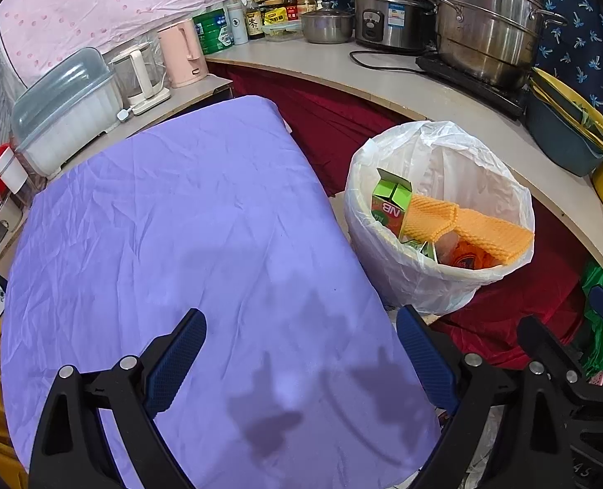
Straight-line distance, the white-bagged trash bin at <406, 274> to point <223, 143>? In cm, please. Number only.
34.9

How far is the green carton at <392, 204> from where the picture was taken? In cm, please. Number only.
23.5

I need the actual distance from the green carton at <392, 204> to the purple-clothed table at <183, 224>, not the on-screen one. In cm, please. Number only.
24.8

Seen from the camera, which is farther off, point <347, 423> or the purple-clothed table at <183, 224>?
purple-clothed table at <183, 224>

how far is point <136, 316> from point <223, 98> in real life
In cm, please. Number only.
69.2

